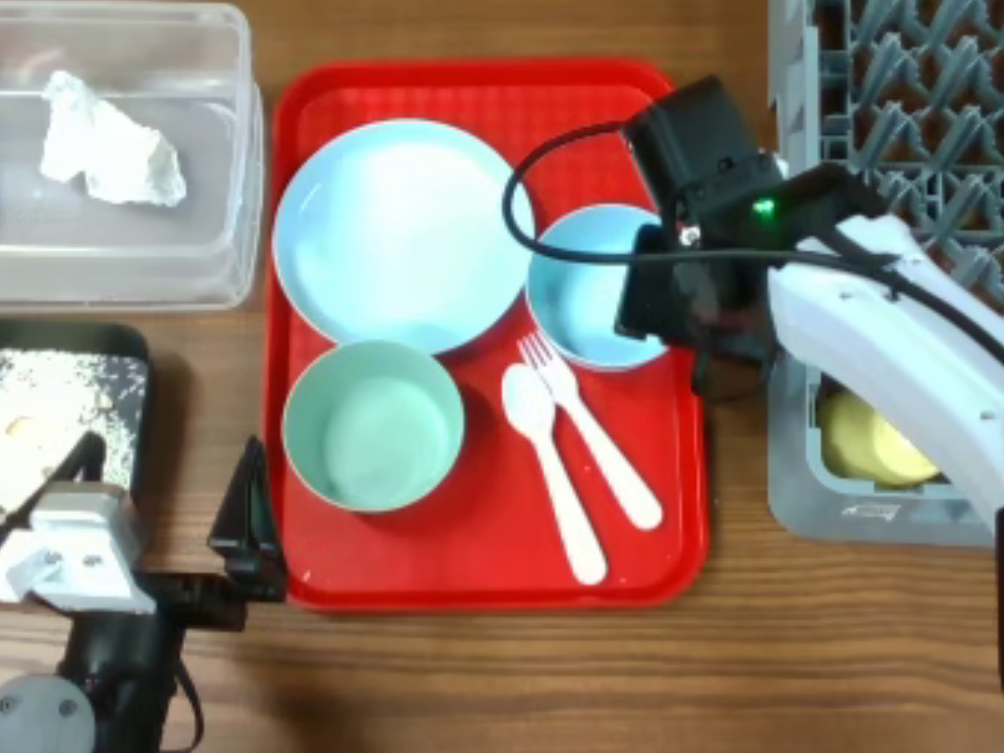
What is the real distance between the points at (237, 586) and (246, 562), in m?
0.034
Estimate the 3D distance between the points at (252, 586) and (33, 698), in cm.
14.3
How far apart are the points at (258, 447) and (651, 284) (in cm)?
24.8
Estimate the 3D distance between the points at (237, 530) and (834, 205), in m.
0.334
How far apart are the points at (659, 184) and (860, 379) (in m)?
0.180
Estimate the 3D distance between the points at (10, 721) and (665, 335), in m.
0.414
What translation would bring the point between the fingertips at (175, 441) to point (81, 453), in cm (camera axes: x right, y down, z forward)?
-5.0, 0.6, -0.7
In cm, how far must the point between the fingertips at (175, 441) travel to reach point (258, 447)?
5.1
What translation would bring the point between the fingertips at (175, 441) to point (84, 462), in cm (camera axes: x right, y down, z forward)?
-5.0, 1.1, -0.3
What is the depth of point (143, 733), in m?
0.672
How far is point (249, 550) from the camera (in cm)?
68.2
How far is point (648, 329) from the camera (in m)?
0.798
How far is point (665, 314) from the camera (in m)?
0.799
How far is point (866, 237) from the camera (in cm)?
59.2
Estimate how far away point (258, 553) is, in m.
0.691
